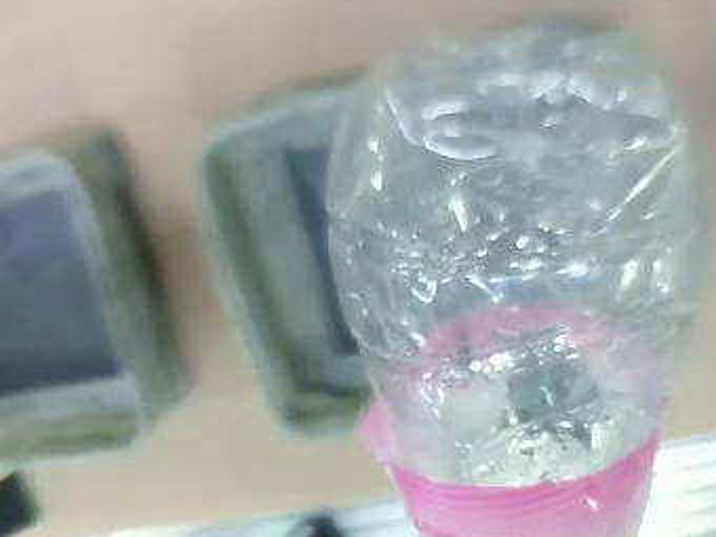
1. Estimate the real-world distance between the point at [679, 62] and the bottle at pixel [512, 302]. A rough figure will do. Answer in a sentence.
The segment joining the point at [679, 62] and the bottle at pixel [512, 302] has a length of 0.47 metres.
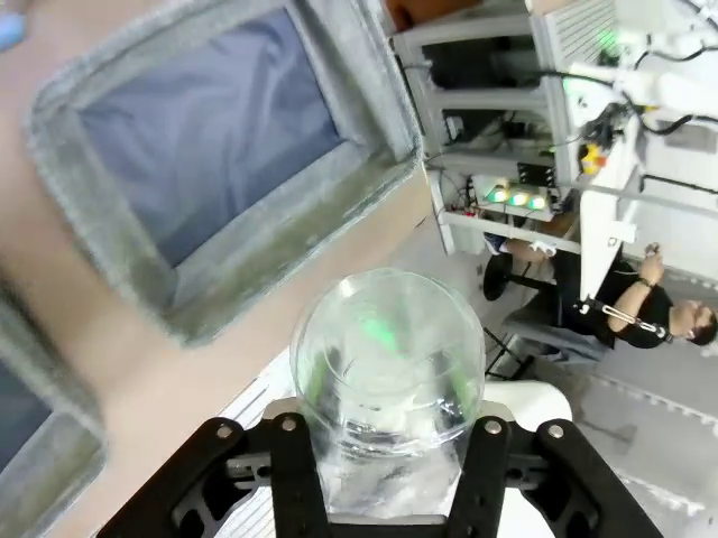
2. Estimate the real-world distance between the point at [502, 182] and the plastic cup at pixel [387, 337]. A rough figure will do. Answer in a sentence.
The segment joining the point at [502, 182] and the plastic cup at pixel [387, 337] has a length of 2.21 metres.
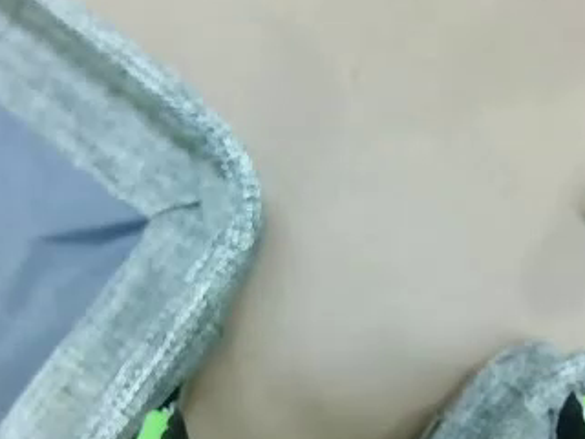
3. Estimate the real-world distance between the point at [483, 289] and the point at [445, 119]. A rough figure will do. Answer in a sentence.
The segment joining the point at [483, 289] and the point at [445, 119] has a length of 0.07 metres.
